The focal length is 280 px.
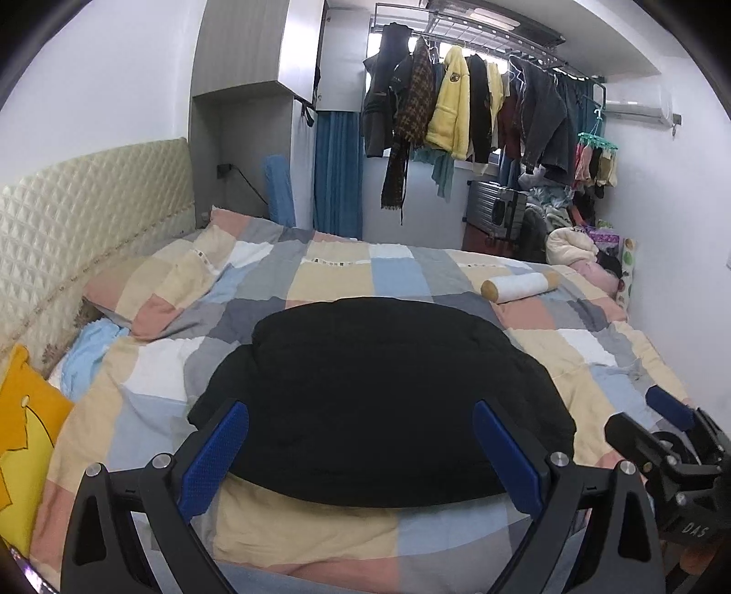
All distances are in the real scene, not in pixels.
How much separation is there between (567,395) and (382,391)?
0.454m

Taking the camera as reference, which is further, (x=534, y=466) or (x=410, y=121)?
(x=410, y=121)

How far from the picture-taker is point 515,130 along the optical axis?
4.540 feet

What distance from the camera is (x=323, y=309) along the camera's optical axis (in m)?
0.478

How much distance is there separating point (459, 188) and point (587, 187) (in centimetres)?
119.7

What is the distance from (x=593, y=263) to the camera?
4.794 feet

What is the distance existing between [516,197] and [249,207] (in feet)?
6.217

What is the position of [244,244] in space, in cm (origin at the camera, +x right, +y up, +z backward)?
(-46.1, 29.2, -100.8)

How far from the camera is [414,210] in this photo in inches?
95.59

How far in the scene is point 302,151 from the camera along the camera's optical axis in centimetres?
162.3

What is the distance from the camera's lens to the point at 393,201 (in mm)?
1616

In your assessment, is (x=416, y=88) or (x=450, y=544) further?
(x=416, y=88)

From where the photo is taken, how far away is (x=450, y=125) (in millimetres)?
1169

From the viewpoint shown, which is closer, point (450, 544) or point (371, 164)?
point (450, 544)

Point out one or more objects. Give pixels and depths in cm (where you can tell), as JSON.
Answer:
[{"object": "checkered bedcover", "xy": [347, 270], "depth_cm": 92.1}, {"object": "rack", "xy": [493, 34]}, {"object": "pillow", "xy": [183, 279], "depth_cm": 69.9}, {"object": "yellow cushion", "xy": [28, 425]}, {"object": "suitcase", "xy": [498, 210], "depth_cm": 184.9}, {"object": "quilted headboard", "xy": [92, 210]}]

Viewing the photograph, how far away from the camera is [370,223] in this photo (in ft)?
8.191

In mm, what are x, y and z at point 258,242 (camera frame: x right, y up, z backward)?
(-415, 308, -1051)

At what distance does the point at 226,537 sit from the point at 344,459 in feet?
0.645
